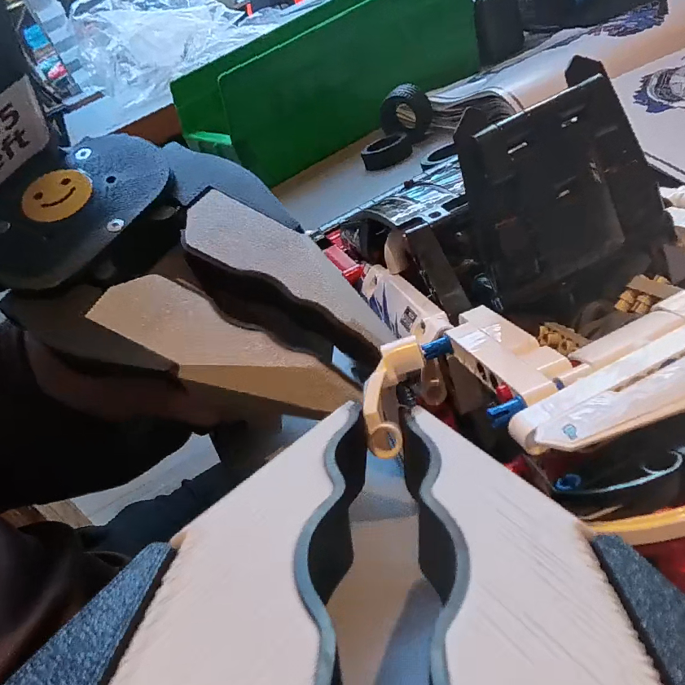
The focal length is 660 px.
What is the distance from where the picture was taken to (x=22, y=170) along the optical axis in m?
0.259

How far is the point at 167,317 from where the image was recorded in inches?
8.57

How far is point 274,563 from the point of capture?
0.088m

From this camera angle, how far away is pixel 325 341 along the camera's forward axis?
0.783 feet

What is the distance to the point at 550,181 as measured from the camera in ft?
0.614

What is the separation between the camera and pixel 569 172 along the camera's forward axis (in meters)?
0.188

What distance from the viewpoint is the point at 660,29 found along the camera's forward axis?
1.644ft

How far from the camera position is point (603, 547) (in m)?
0.088
